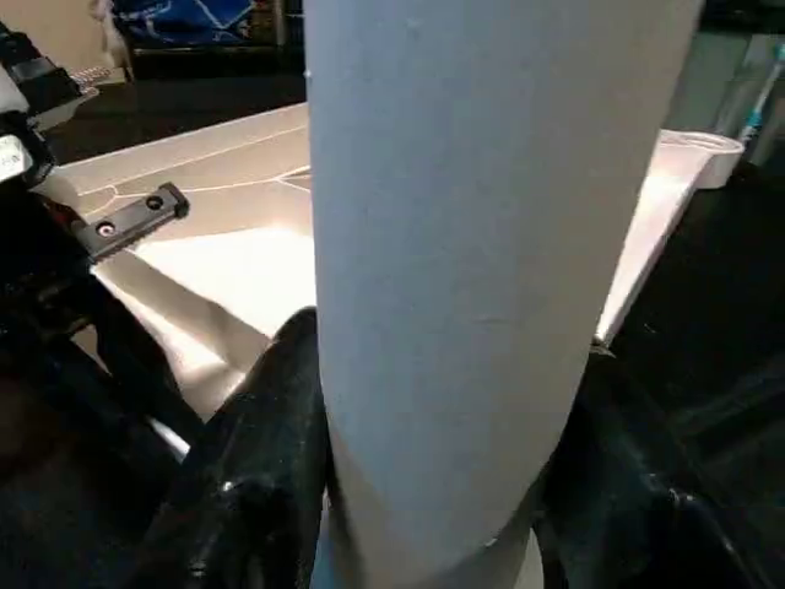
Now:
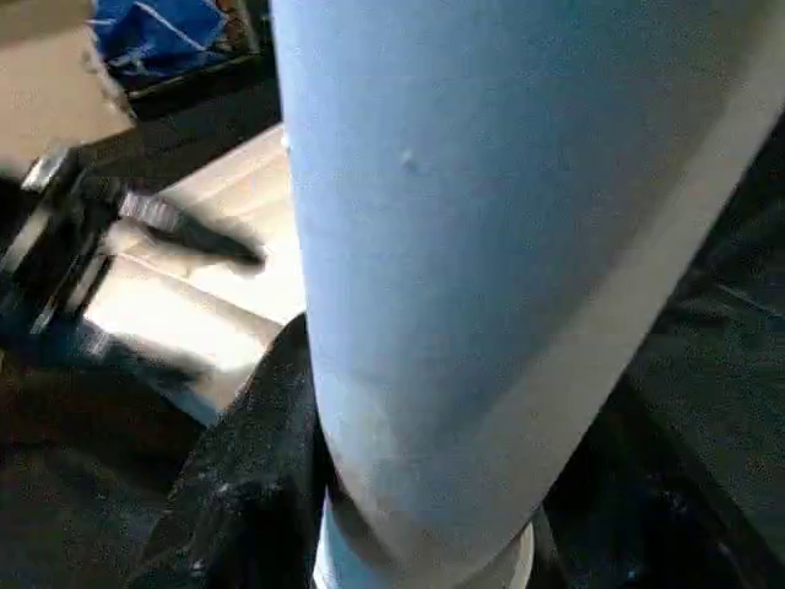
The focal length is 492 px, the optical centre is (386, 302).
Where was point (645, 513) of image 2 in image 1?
on the gripper
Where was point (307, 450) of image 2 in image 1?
on the gripper
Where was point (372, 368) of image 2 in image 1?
moved
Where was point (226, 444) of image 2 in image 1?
on the gripper
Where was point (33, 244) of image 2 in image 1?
out of view
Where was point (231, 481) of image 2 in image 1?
on the gripper
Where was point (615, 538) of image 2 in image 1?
on the gripper
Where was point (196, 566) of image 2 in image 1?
on the gripper
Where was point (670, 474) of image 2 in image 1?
on the gripper
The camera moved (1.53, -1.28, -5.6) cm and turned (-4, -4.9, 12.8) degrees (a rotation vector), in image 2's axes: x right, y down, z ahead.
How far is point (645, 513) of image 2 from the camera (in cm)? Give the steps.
Same point in image 1: it moves with the camera, so can't triangulate
Depth ≈ 6.1 cm
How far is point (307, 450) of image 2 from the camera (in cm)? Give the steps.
Same point in image 1: it moves with the camera, so can't triangulate
Depth ≈ 6.5 cm
